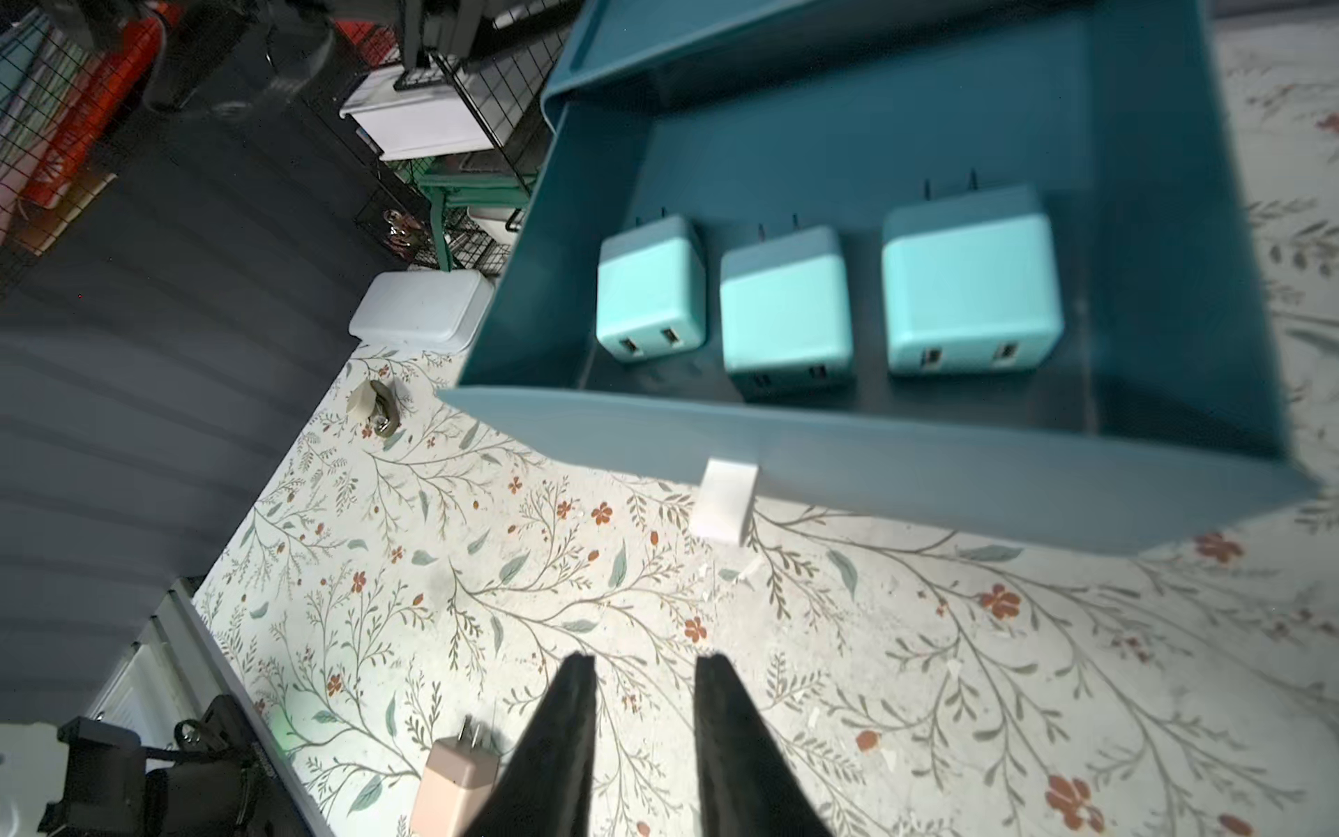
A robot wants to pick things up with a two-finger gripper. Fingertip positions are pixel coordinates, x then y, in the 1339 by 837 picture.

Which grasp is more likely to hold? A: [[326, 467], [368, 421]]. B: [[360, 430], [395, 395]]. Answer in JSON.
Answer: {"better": "B", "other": "finger_hits_object"}

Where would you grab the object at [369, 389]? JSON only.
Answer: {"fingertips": [[357, 432], [397, 384]]}

